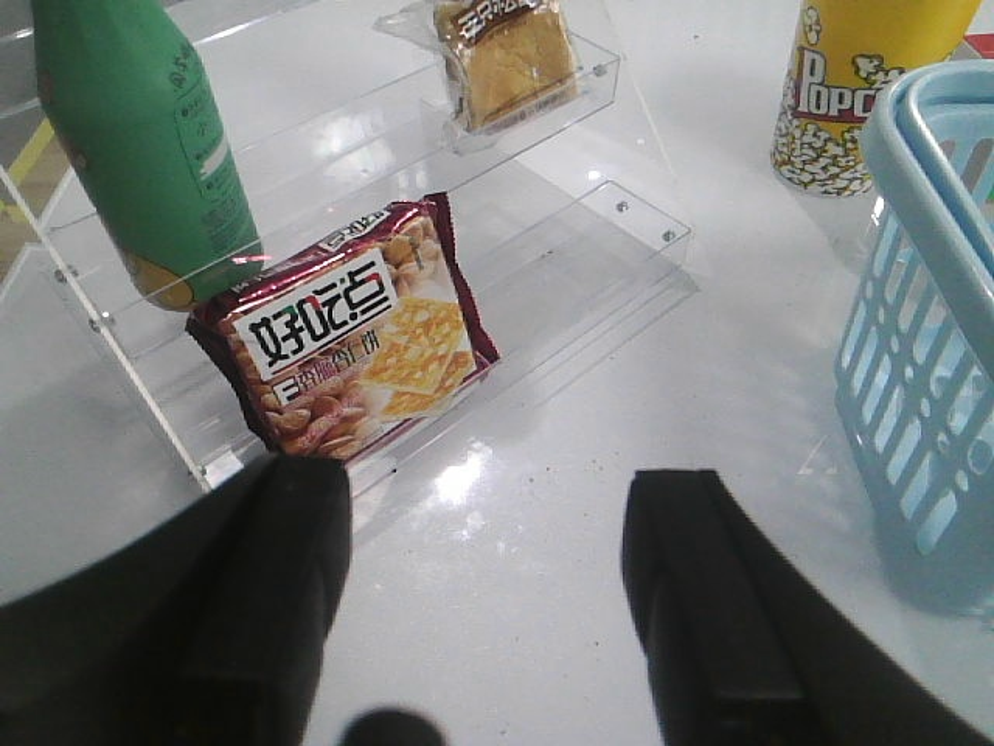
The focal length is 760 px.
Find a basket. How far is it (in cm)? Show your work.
Pixel: (917, 356)
Edge pixels: (914, 72), (914, 600)
Size in pixels = 600 − 72 = 528 px
Physical size ≈ 25.5 cm
Distance from the camera = focal length × physical size ÷ size in pixels = 760 × 25.5 ÷ 528 = 36.7 cm
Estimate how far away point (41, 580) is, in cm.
40.0
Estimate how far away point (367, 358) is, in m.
0.396
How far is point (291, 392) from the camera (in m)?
0.375
